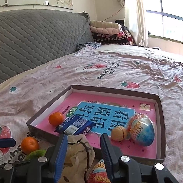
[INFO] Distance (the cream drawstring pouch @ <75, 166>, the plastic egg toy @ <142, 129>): 128 mm.
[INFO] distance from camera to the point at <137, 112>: 295 mm.
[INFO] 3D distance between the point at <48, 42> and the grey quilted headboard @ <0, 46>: 485 mm.
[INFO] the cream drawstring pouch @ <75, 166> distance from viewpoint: 114 mm.
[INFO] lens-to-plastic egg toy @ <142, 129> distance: 181 mm.
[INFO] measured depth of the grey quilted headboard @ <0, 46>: 583 mm.
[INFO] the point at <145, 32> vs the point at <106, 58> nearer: The point at <106, 58>.
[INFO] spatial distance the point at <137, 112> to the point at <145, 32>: 2568 mm.
